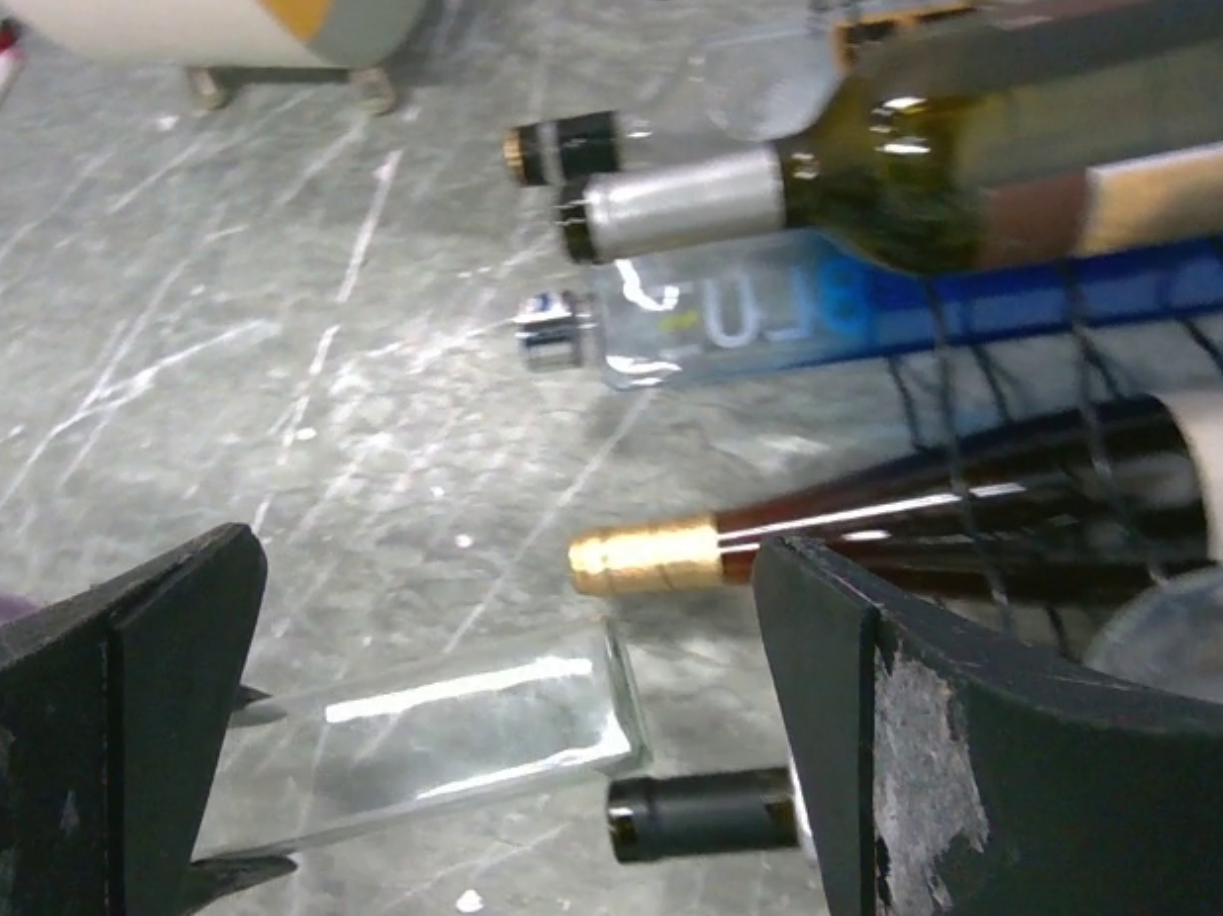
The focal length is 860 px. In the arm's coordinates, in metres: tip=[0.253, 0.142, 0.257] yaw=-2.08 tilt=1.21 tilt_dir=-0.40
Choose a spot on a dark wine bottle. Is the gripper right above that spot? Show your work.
Dark wine bottle: at (1121, 115)
Going straight down, the gripper lands at: (684, 653)
Error right in the picture ≈ 0.140 m
Error up in the picture ≈ 0.120 m
Picture right, in the arm's axes = (cos(yaw), sin(yaw)) = (cos(-2.08), sin(-2.08)) = (-0.487, -0.873)
Picture up, in the arm's axes = (-sin(yaw), cos(yaw)) = (0.873, -0.487)
Move = error right × picture right + error up × picture up = 0.140 × (-0.487, -0.873) + 0.120 × (0.873, -0.487) = (0.037, -0.181) m
Target = tip + move = (0.253, 0.142) + (0.037, -0.181) = (0.290, -0.039) m
Distance to move = √(0.037² + (-0.181)²) = 0.185 m
Lined up (within 0.02 m)? 0.185 ≥ 0.02, so no
